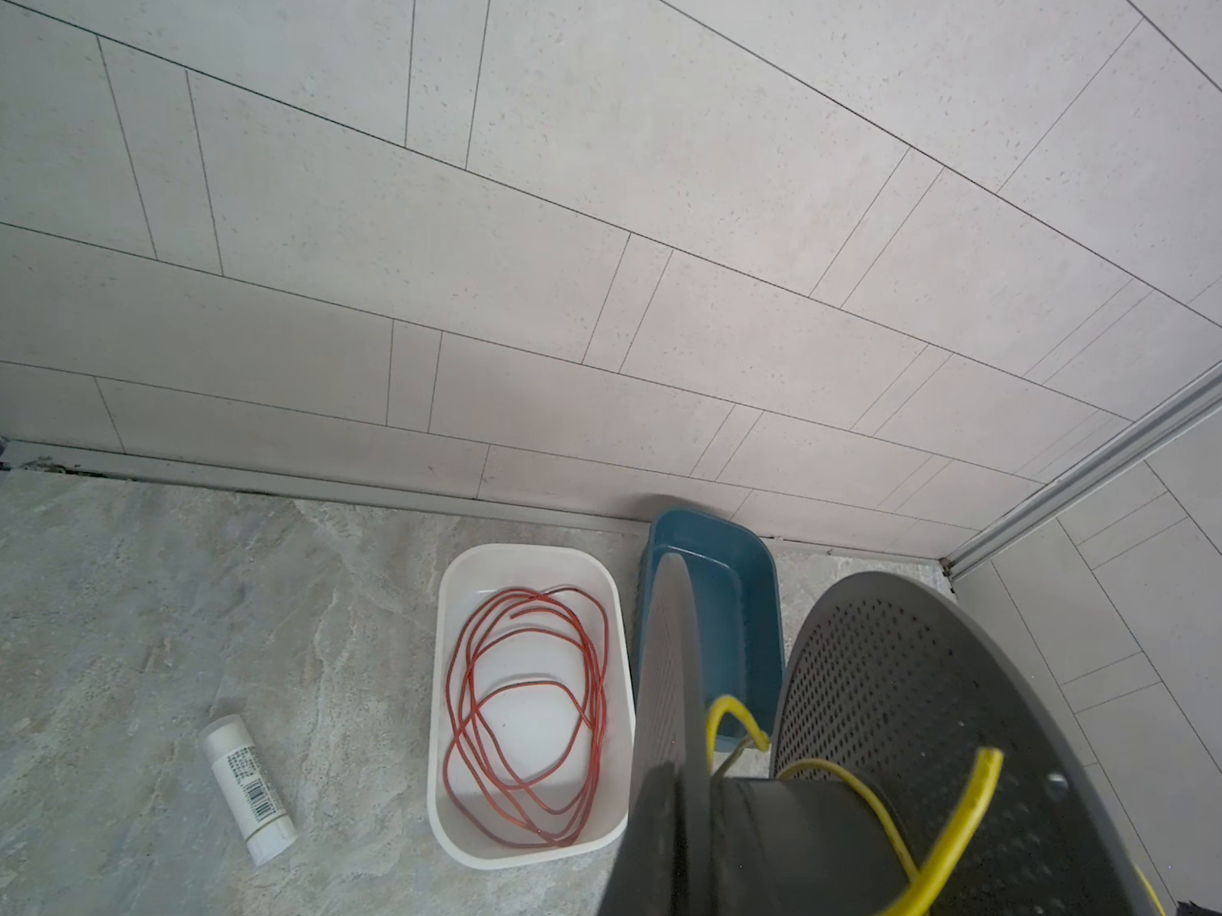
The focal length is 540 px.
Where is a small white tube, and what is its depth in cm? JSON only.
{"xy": [249, 793], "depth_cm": 36.9}
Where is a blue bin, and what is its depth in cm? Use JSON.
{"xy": [729, 558], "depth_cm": 68.5}
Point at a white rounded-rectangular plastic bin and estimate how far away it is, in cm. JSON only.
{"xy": [529, 717], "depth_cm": 49.4}
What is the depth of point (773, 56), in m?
0.348
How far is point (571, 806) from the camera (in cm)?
46.6
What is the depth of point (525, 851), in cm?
41.3
